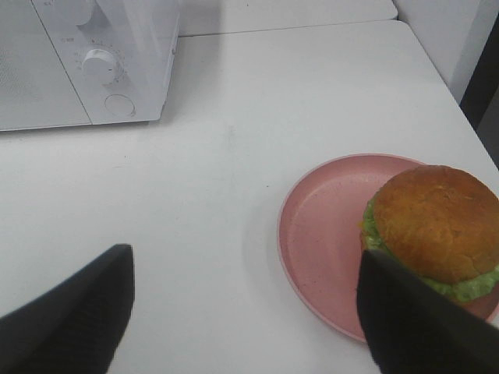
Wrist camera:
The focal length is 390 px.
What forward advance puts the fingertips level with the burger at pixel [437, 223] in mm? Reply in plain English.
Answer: 142 millimetres forward.
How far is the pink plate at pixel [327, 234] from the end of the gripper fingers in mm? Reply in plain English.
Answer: About 286 millimetres straight-line.
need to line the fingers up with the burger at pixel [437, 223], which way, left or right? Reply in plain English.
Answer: The answer is right.
